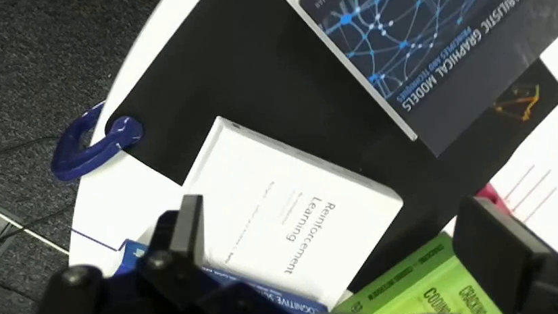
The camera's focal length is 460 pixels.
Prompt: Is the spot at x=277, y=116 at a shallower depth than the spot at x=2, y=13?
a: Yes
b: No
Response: a

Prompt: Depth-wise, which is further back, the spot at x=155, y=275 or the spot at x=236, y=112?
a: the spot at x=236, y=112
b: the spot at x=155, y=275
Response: a

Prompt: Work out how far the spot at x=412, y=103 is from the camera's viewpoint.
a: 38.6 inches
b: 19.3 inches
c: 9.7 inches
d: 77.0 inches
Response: b

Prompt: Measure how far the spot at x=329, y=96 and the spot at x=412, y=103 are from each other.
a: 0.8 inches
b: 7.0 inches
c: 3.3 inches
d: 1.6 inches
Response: c

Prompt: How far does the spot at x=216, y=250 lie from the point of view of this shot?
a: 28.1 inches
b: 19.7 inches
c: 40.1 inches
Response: b

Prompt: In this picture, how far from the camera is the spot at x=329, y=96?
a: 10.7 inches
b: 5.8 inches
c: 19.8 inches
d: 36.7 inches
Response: c

